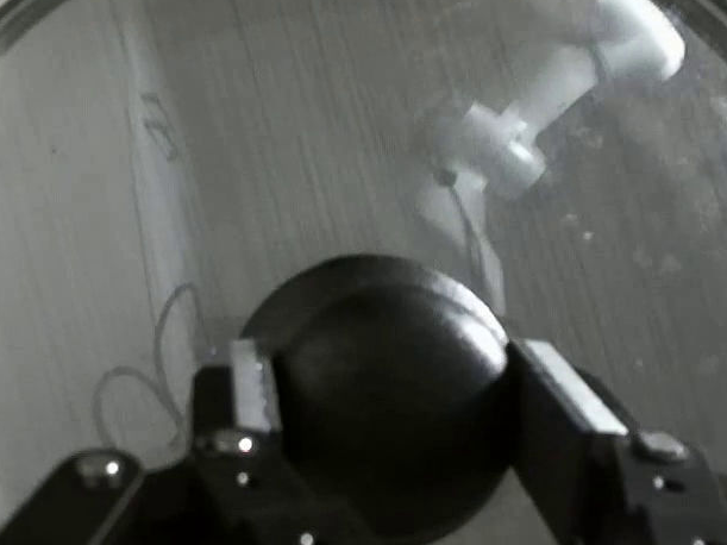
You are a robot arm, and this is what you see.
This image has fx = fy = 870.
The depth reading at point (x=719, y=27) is 242 mm.
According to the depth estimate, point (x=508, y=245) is 250 mm from the camera.
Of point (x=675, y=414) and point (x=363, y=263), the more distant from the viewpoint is point (x=675, y=414).
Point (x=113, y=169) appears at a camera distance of 234 mm.
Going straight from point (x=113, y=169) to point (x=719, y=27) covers 161 mm.
